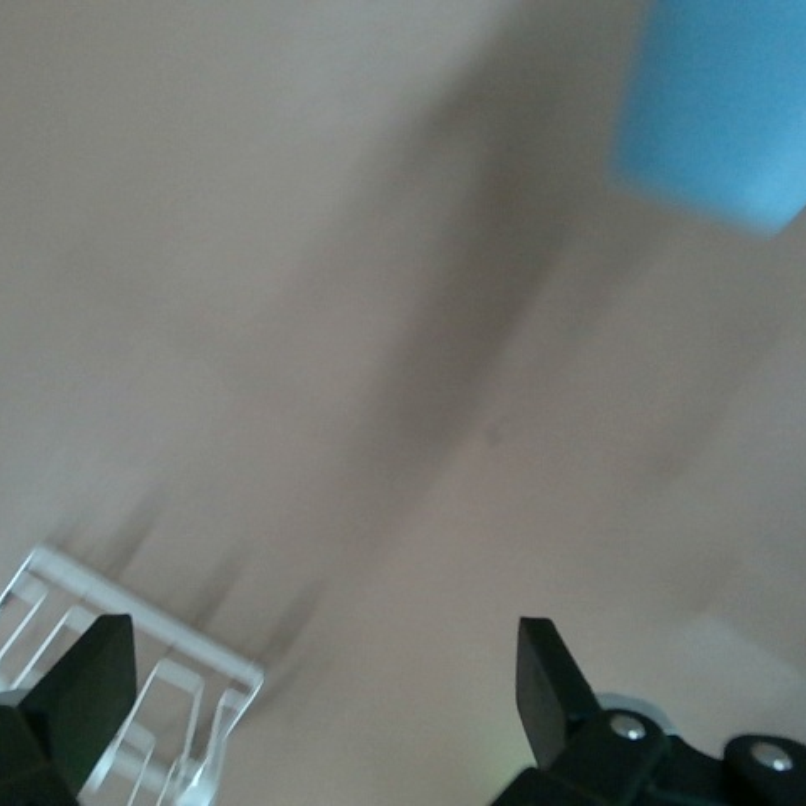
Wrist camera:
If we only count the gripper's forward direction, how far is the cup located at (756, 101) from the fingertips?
In the gripper's forward direction, the gap from the tips to the cup located at (756, 101) measures 9.4 cm.
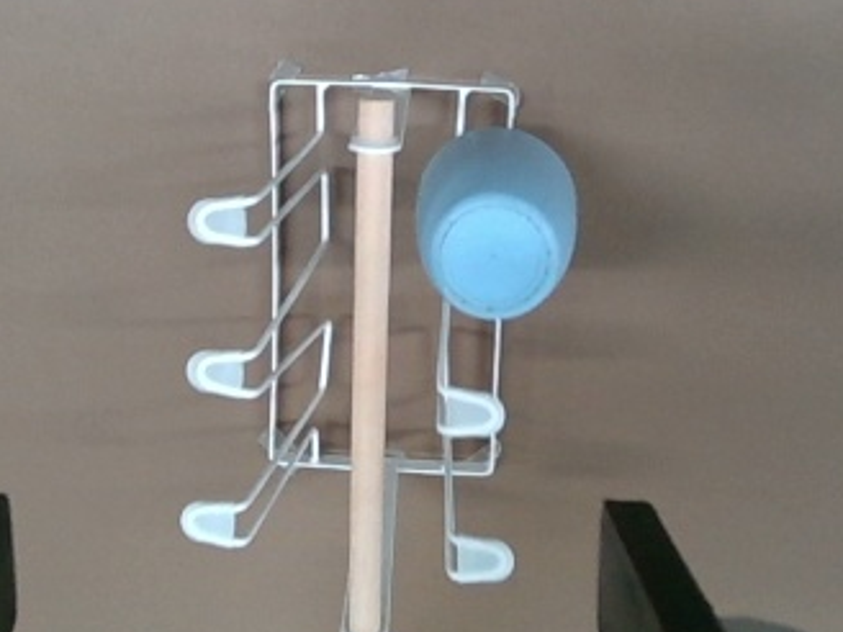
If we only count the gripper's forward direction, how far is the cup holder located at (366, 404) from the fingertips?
In the gripper's forward direction, the gap from the tips to the cup holder located at (366, 404) measures 23.1 cm.
